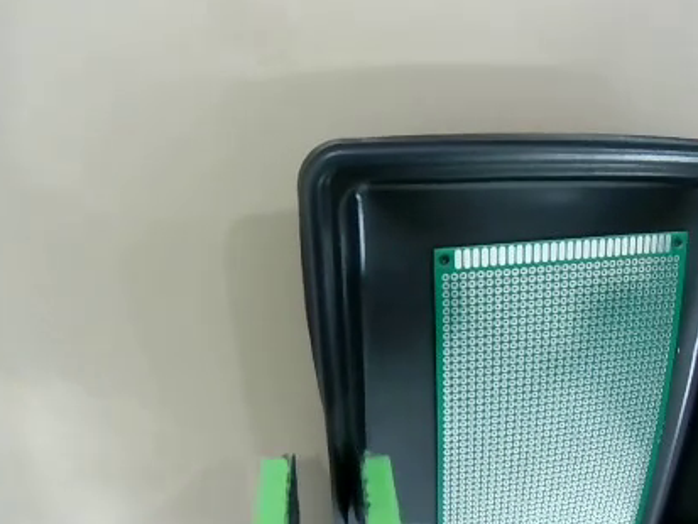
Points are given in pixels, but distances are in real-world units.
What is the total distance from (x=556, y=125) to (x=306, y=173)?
0.08 metres

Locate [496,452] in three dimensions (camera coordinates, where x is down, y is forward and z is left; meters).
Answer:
(0.061, 0.187, -0.048)

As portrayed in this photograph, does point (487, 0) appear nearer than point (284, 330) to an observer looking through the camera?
Yes

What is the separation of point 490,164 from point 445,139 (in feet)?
0.04

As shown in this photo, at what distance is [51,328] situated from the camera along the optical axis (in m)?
0.17

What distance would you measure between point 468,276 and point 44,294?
12.3cm

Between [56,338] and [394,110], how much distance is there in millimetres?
118

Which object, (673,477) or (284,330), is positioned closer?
(284,330)

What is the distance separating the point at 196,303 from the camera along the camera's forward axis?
0.17m

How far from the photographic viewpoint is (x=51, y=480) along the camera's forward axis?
0.18m

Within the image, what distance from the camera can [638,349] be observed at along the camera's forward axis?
0.18 m

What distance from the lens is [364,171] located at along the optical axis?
128 millimetres

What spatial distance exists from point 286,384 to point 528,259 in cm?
7.9

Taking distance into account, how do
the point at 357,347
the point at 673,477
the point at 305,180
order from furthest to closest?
the point at 673,477, the point at 357,347, the point at 305,180

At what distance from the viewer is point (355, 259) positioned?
0.16 meters

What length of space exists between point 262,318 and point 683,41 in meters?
0.15

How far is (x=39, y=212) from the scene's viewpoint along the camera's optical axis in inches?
6.17

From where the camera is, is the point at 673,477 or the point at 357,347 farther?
the point at 673,477

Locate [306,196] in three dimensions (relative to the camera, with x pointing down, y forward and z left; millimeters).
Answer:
(-13, 125, 9)

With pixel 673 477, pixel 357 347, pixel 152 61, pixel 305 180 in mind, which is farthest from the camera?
pixel 673 477

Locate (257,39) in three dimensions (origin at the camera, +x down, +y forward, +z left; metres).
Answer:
(-0.057, 0.148, 0.023)

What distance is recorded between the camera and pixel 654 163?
0.13m

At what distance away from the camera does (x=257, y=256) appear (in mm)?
165
